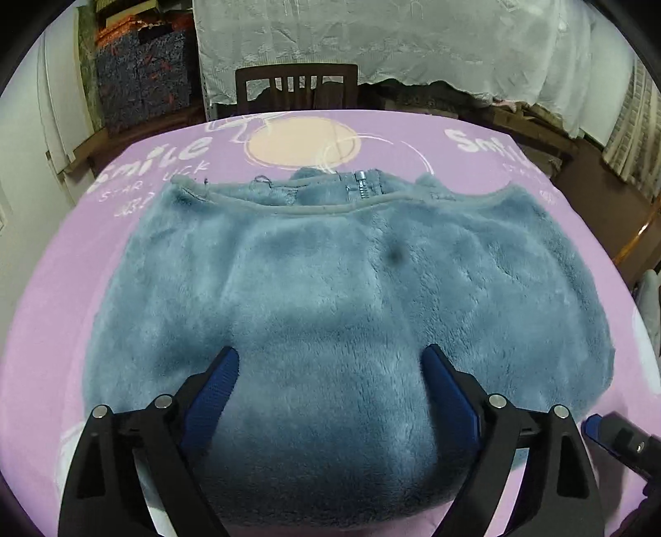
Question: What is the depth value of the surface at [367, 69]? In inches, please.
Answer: 26.5 inches

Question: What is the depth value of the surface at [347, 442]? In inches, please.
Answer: 3.3 inches

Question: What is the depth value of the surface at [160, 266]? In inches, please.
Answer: 4.6 inches

